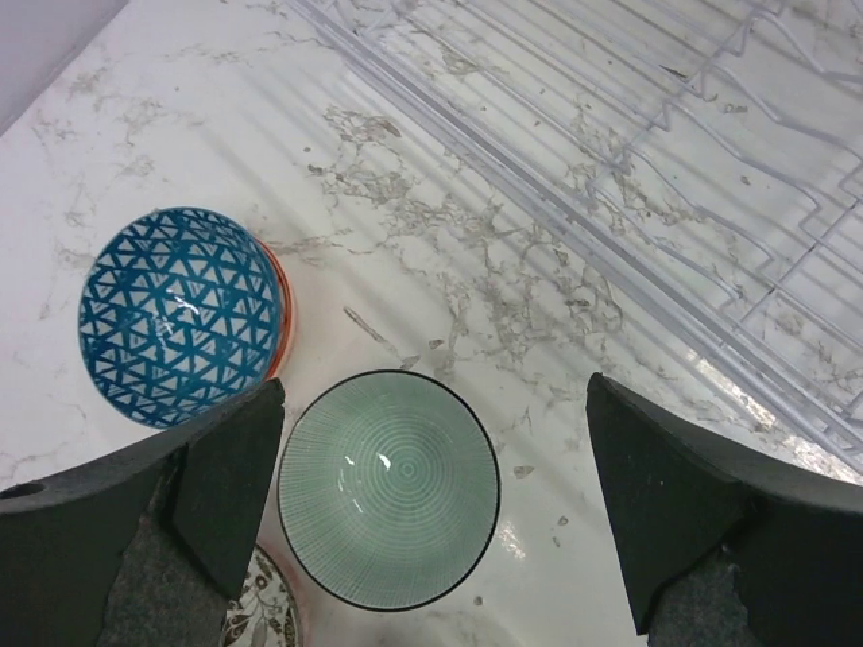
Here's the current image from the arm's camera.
Depth-wise, along the approach, the blue lattice bowl located at (180, 314) lies in front of the fingers by 0.130 metres.
To line the gripper up with the dish rack located at (647, 162), it needs to move 0.128 metres right.
Comparing the green bowl located at (389, 489) with the patterned bowl located at (263, 613), the fingertips are nearer to the green bowl.
